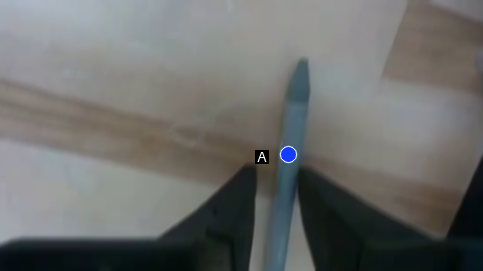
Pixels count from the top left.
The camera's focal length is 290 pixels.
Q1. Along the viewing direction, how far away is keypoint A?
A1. Looking through the camera, keypoint A is about 10 centimeters away.

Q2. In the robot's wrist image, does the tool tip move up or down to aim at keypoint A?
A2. In the camera picture, the jaws need to travel toward keypoint A by going up.

